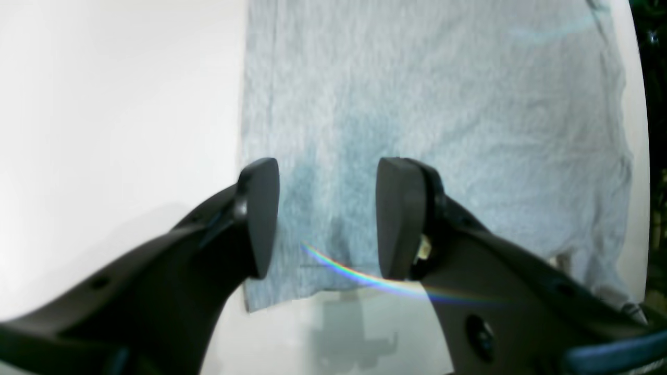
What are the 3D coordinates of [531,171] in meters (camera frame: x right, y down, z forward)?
(0.266, -0.026, 0.388)

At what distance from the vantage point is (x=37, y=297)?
0.533 feet

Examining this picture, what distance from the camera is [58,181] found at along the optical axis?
0.166m

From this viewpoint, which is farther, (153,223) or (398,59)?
(398,59)

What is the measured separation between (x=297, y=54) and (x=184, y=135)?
0.109 metres

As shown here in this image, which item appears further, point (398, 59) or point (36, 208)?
point (398, 59)

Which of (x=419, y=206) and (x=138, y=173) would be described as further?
(x=138, y=173)

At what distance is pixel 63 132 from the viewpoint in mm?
166

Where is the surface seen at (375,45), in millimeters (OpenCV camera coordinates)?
(34, -135, 264)

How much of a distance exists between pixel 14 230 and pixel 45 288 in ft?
0.123

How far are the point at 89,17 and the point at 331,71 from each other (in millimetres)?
164

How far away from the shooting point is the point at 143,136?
18.5cm

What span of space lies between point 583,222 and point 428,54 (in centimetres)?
40.2

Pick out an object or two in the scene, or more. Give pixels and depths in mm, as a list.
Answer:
- cloth (416, 103): 290 mm

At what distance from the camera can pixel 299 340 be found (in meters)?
0.241

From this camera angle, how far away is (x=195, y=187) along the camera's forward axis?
0.200 m

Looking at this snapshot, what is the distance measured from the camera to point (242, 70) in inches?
8.32

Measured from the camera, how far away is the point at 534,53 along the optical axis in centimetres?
38.3
